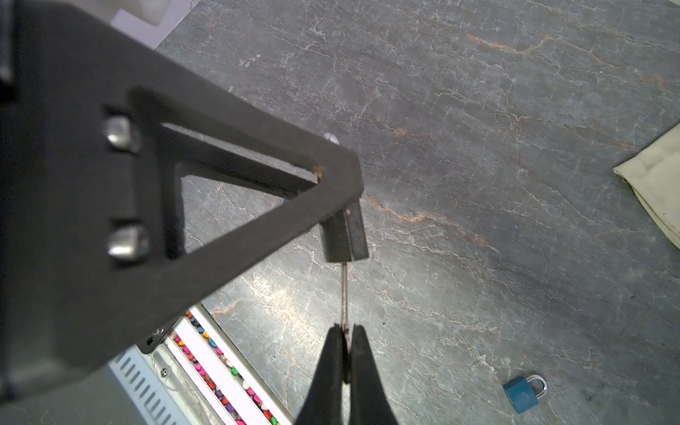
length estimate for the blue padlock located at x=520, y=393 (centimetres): 4.6
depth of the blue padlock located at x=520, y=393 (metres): 0.252
